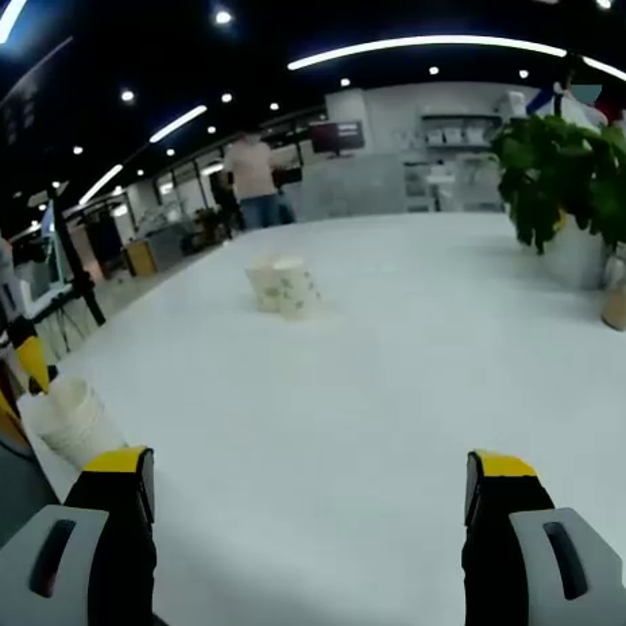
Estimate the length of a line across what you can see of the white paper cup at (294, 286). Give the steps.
True span ≈ 5.1 cm
Edge pixels: (279, 289), (314, 284)
Span in the image = √((314 − 279)² + (289 − 284)²) = 35 px
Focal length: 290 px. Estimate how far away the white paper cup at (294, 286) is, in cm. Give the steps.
Depth = focal length × true span ÷ span in the image = 290 × 5.1 ÷ 35 = 42.3 cm
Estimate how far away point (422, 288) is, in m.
0.430
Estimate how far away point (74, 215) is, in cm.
445.7
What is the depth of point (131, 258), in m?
4.813
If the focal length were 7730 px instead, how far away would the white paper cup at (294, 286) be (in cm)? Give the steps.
Depth = focal length × true span ÷ span in the image = 7730 × 5.1 ÷ 35 = 1126.4 cm
